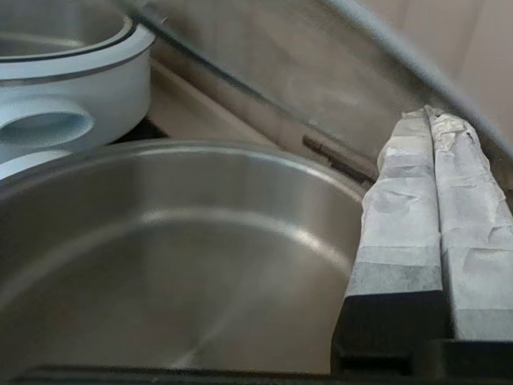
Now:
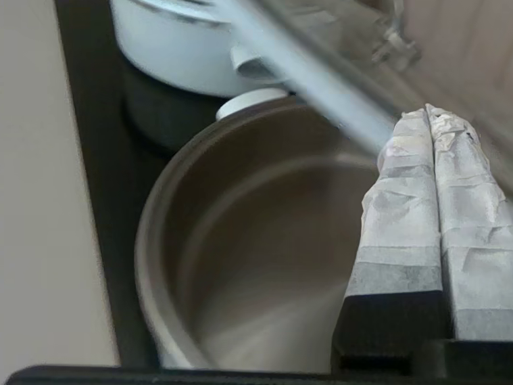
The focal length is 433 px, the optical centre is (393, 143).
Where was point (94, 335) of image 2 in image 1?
out of view
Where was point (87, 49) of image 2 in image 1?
out of view
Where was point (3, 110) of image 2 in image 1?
out of view
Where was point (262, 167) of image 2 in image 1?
[41, 252]
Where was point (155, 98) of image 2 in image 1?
out of view
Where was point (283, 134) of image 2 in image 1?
[64, 205]
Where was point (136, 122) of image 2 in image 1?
out of view
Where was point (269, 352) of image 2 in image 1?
out of view
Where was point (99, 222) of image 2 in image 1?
out of view
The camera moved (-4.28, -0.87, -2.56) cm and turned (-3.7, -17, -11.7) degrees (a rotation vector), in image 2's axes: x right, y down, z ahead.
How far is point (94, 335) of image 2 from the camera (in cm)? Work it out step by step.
Match in image 1: out of view, so can't triangulate
Estimated depth ~ 31.9 cm
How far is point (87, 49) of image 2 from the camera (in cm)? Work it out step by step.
Match in image 1: out of view, so can't triangulate
Estimated depth ~ 59.1 cm
